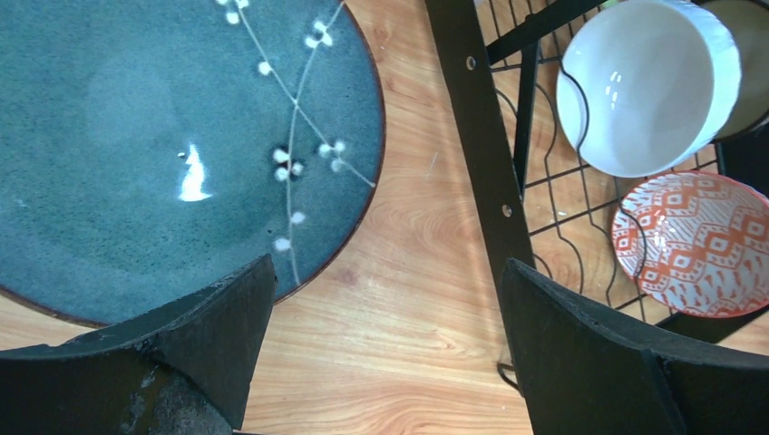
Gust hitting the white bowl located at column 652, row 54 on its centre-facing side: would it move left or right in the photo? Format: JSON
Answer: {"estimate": "right"}
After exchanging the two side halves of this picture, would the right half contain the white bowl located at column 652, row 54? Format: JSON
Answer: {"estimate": "no"}
